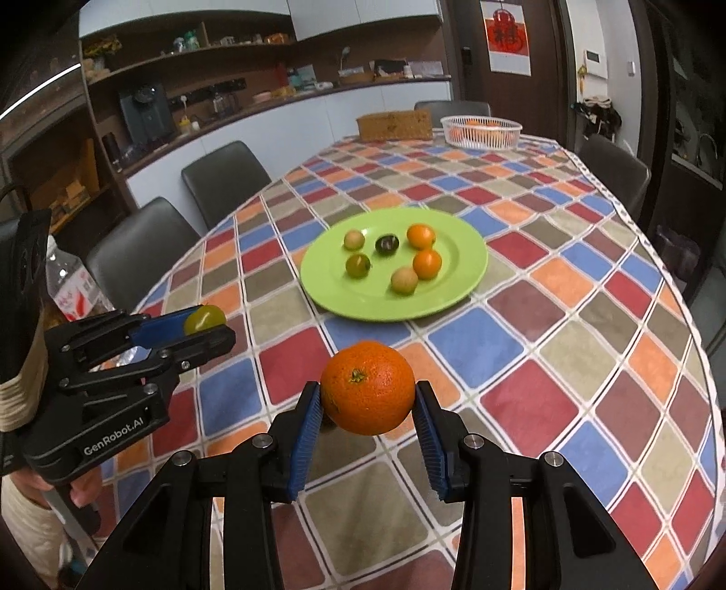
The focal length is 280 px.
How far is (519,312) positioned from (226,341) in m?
0.255

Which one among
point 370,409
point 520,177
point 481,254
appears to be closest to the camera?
point 370,409

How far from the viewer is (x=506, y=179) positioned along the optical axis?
0.482m

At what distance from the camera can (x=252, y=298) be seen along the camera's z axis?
0.335 meters

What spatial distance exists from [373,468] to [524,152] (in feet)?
2.838

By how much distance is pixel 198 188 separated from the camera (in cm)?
85.8

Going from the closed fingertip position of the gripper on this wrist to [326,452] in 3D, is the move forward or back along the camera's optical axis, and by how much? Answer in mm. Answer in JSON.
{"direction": "forward", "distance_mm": 61}

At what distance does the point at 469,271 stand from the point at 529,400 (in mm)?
145

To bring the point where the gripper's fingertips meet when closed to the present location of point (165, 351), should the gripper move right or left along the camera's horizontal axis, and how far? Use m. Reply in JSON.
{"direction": "left", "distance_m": 0.100}

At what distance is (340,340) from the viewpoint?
26.5 centimetres

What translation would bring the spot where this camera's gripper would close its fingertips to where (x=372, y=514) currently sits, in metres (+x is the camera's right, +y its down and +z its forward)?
(0.003, 0.100, 0.024)

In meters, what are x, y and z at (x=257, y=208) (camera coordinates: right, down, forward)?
(-0.246, -0.234, 0.567)

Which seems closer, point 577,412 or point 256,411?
point 577,412

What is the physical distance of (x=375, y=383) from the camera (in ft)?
0.343

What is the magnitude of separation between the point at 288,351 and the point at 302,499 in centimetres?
14.2

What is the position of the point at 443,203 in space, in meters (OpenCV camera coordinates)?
(0.126, -0.182, 0.429)

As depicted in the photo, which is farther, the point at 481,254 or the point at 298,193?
the point at 298,193

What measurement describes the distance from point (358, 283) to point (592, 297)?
27.5 centimetres

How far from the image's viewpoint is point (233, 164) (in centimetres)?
97.0

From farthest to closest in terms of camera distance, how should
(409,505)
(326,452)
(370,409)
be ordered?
(326,452) > (409,505) > (370,409)

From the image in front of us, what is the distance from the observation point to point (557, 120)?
56.80 inches

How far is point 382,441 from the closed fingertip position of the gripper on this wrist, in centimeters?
8.6

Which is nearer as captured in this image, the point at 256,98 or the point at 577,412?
the point at 577,412

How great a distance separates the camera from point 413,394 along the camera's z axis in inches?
4.46

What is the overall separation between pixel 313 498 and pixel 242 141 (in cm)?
143.0

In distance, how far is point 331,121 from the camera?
1709 millimetres

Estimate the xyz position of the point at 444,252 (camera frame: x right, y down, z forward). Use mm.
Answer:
(94, -73, 325)
